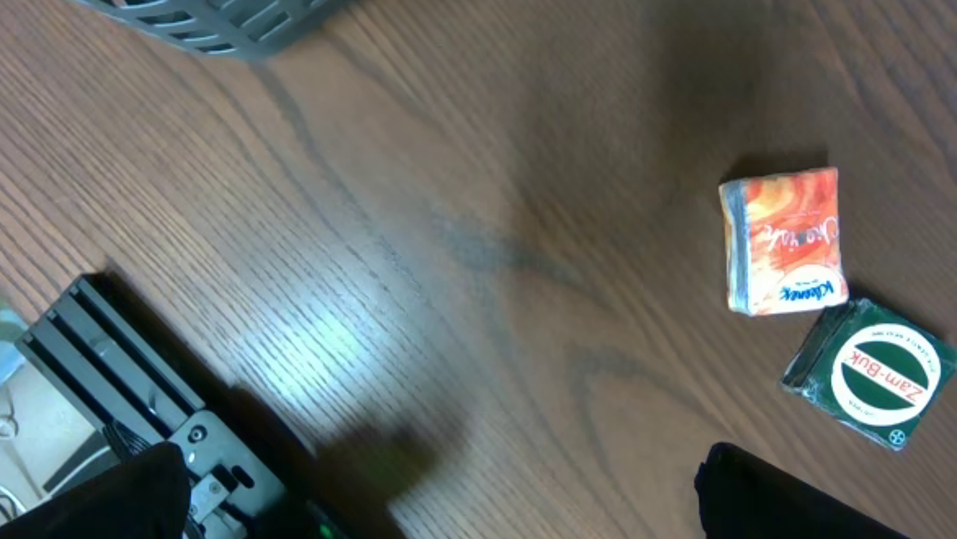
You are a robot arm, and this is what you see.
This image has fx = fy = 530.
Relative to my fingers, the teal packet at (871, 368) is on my right.
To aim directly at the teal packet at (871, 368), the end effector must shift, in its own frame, down.
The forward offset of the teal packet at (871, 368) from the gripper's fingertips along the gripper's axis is 16.5 cm.
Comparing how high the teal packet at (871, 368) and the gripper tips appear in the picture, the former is higher.
